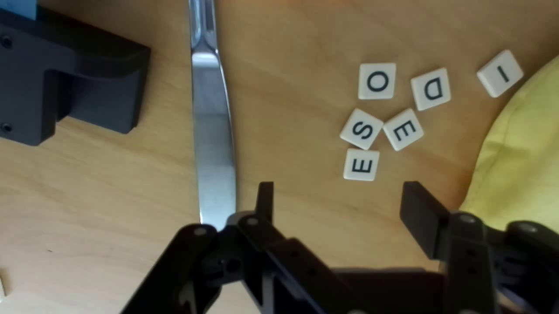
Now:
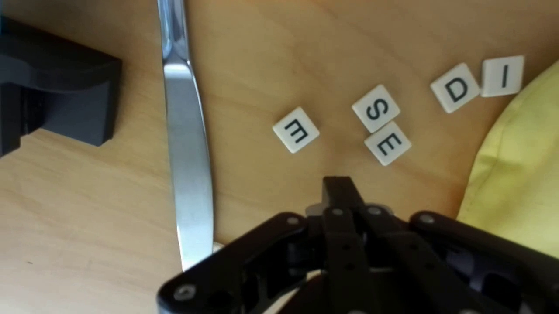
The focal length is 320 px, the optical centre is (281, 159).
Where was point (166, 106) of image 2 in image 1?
[192, 94]
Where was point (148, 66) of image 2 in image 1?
[174, 55]
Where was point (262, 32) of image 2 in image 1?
[288, 22]
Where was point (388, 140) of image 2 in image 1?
[403, 126]
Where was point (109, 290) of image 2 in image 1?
[129, 276]
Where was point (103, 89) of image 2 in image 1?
[134, 77]
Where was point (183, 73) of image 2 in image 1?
[211, 62]
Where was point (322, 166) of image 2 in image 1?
[340, 151]
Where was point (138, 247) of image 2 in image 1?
[159, 234]
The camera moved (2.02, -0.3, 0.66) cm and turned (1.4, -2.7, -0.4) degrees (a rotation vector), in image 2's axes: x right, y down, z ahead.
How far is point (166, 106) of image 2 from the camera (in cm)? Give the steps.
Match in image 1: (192, 94)
Lens distortion: small
Corrected for the turn = (192, 94) rotated by (-1.4, 2.7, 0.4) degrees = (209, 102)
Parallax in x = 209 - 166 = 43 px
Pixels from centre = 209 - 281 = -72 px
Depth = (focal length * move right - pixels from centre * move ahead) / parallax = (320 * 2.02 - (-72) * 0.66) / 43 = (646.4 - (-47.52)) / 43 = 693.92 / 43 = 16.1 cm
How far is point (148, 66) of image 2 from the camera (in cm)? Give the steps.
Match in image 1: (174, 55)
Lens distortion: small
Corrected for the turn = (174, 55) rotated by (-1.4, 2.7, 0.4) degrees = (192, 64)
Parallax in x = 192 - 148 = 44 px
Pixels from centre = 192 - 281 = -89 px
Depth = (focal length * move right - pixels from centre * move ahead) / parallax = (320 * 2.02 - (-89) * 0.66) / 44 = (646.4 - (-58.74)) / 44 = 705.14 / 44 = 16.0 cm
